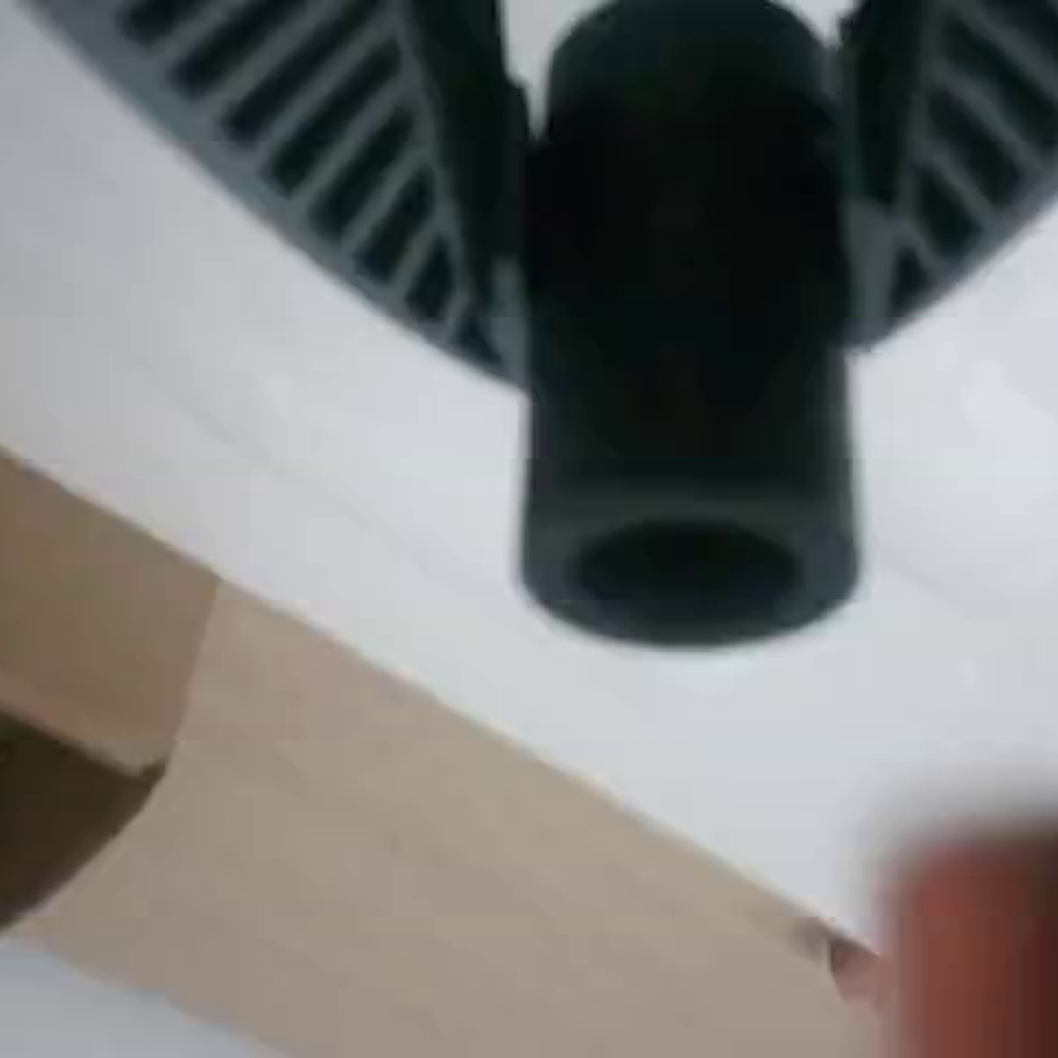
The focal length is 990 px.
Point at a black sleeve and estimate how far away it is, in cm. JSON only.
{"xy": [688, 397], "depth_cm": 10.0}
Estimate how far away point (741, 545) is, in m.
0.116
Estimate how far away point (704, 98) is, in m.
0.111
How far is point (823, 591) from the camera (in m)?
0.108
